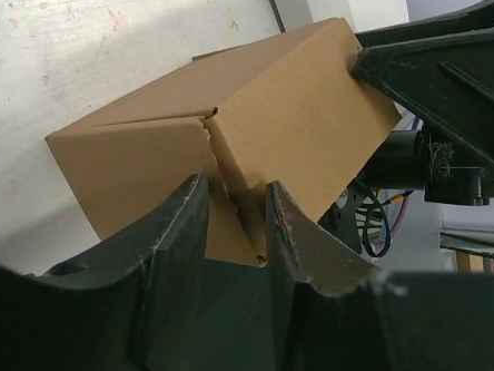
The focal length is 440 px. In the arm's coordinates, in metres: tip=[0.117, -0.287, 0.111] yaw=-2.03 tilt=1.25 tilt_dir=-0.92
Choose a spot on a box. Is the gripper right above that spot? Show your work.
Box: at (230, 127)
Going straight down, the gripper lands at: (160, 187)
Offset right in the image ≈ -0.008 m (as if seen from straight overhead; perspective puts the point's pixel right of the landing spot)
Offset up in the image ≈ 0.019 m
Image right, in the arm's axes = (cos(yaw), sin(yaw)) = (cos(-2.03), sin(-2.03)) = (-0.443, -0.896)
Image up, in the arm's axes = (-sin(yaw), cos(yaw)) = (0.896, -0.443)
Move = offset right × image right + offset up × image up = -0.008 × (-0.443, -0.896) + 0.019 × (0.896, -0.443) = (0.021, -0.001) m
Goal = tip + move = (0.117, -0.287) + (0.021, -0.001) = (0.138, -0.288) m
Length of the move = √(0.021² + (-0.001)²) = 0.021 m
Lined up (within 0.02 m)? 0.021 ≥ 0.02, so no
